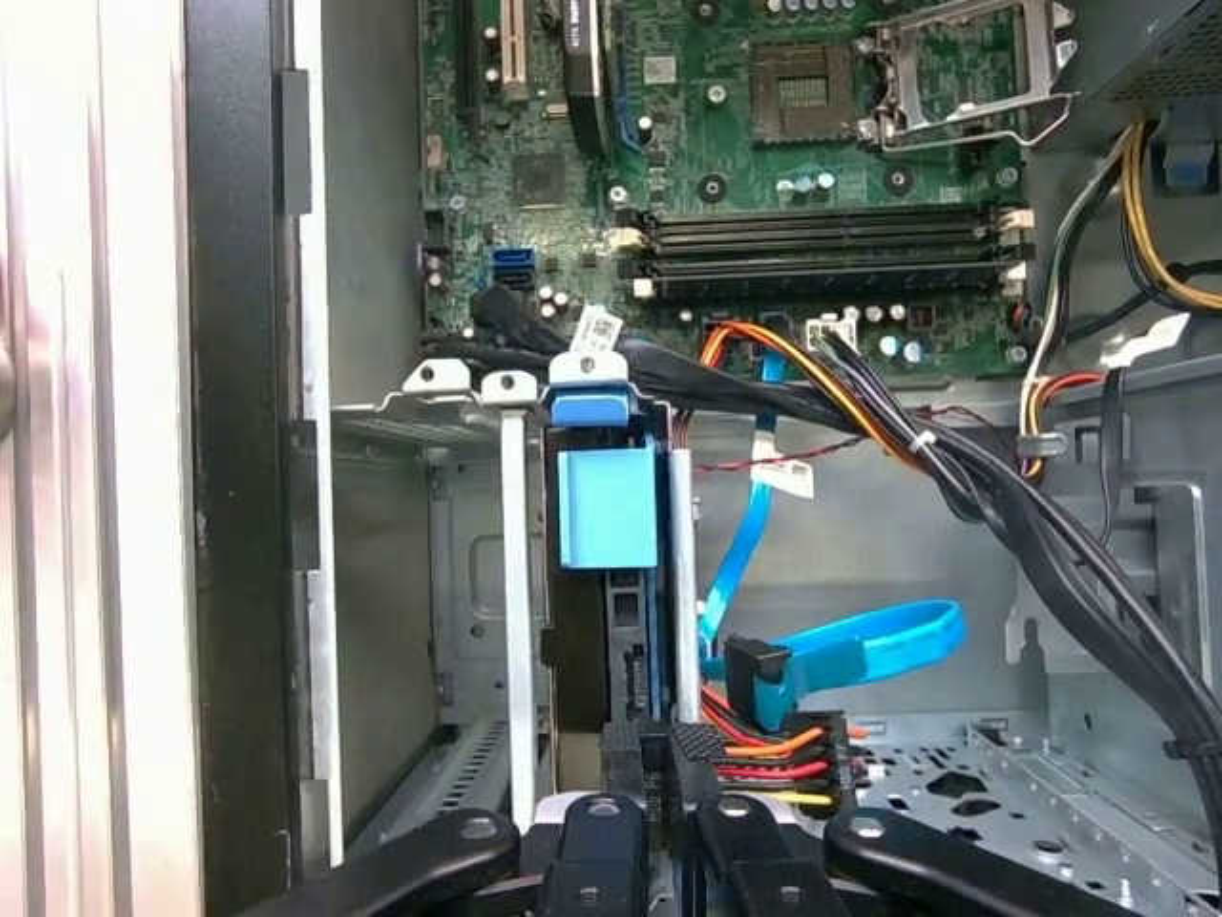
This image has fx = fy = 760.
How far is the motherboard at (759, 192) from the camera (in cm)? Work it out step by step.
Physical size: about 24.3 cm
Edges: (424, 192), (1024, 192)
Size in the image = 1024 - 424 = 600 px
Distance = focal length * physical size / size in the image = 760 * 24.3 / 600 = 30.8 cm
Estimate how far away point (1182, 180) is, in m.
0.307
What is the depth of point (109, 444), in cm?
33.9
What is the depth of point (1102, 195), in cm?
28.9
